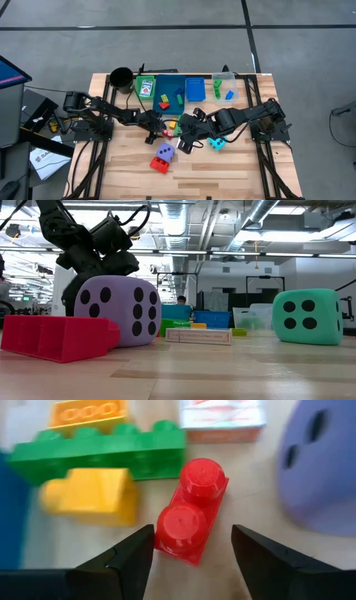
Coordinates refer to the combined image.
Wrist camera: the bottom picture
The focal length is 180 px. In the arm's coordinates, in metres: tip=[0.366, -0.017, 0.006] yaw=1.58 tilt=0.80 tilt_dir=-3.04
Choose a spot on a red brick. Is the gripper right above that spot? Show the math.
Red brick: pixel (191, 510)
Where the gripper would land: (195, 532)
Error right in the image ≈ -0.002 m
Error up in the image ≈ 0.007 m
Image right, in the arm's axes = (cos(yaw), sin(yaw)) = (cos(1.58), sin(1.58)) = (-0.009, 1.000)
Image up, in the arm's axes = (-sin(yaw), cos(yaw)) = (-1.000, -0.009)
Move = error right · image right + error up · image up = -0.002 · (-0.009, 1.000) + 0.007 · (-1.000, -0.009) = (-0.007, -0.002) m
Target = tip + move = (0.366, -0.017) + (-0.007, -0.002) = (0.359, -0.019) m
Distance to move = √((-0.007)² + (-0.002)²) = 0.007 m
Lined up (within 0.02 m)? 0.007 < 0.02, so yes
